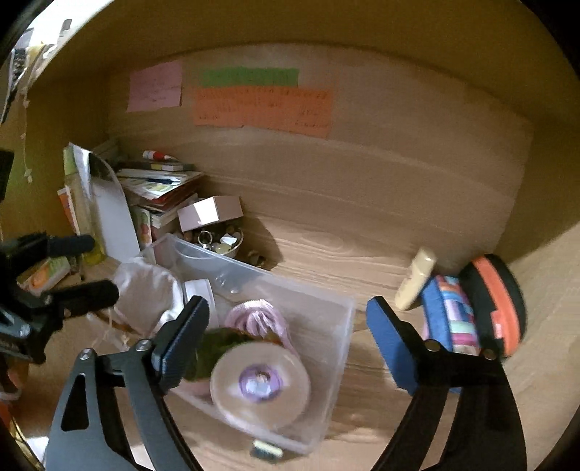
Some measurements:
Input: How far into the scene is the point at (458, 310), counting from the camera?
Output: 0.211 m
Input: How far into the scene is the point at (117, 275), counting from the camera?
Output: 0.186 m
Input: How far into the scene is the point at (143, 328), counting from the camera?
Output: 0.172 m
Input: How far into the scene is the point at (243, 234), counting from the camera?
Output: 0.333 m
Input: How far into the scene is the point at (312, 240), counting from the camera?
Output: 0.333 m
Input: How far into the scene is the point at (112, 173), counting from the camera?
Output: 0.201 m
